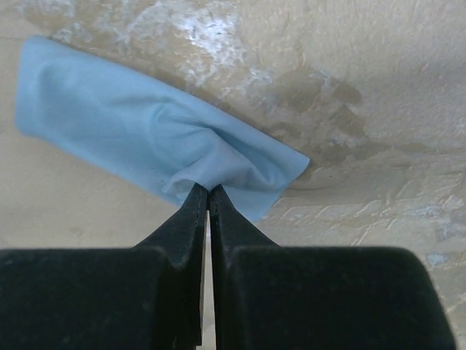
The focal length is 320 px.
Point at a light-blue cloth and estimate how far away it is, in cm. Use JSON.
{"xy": [111, 115], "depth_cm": 15.3}
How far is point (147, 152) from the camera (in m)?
0.157
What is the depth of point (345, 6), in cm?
11.6
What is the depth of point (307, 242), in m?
0.161
